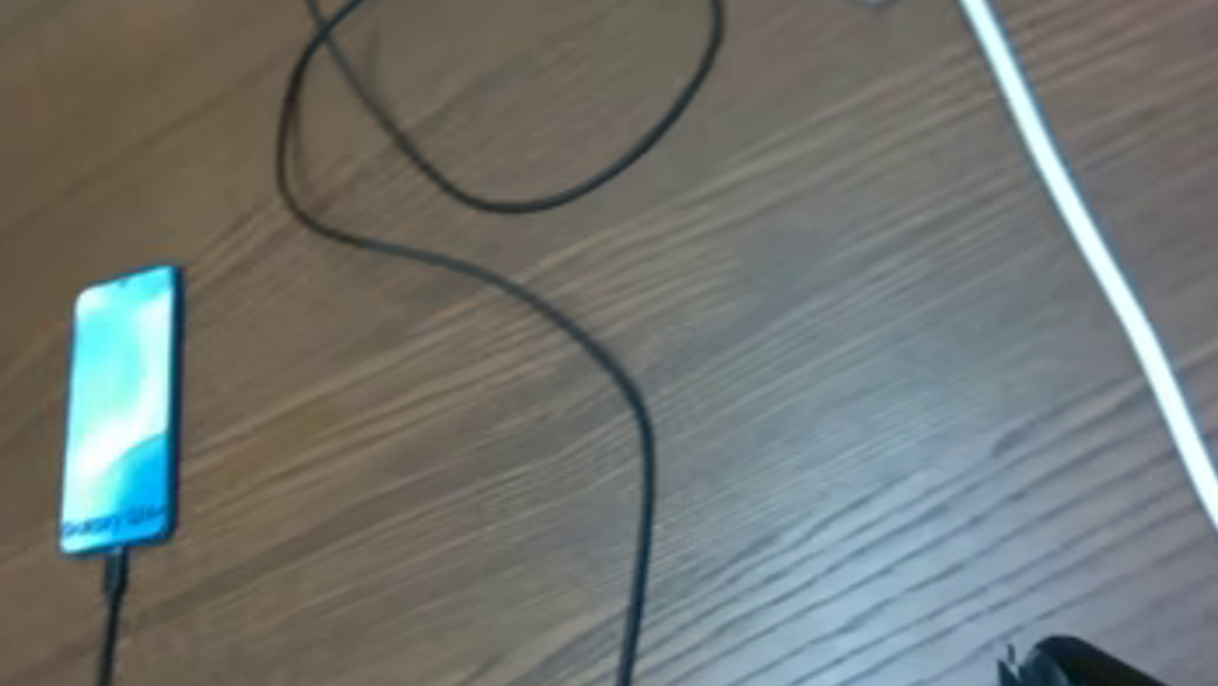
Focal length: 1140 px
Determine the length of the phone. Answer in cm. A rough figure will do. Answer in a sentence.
The length of the phone is about 15 centimeters.
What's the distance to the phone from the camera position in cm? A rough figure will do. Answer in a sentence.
Relative to the camera, the phone sits at a depth of 63 centimeters.
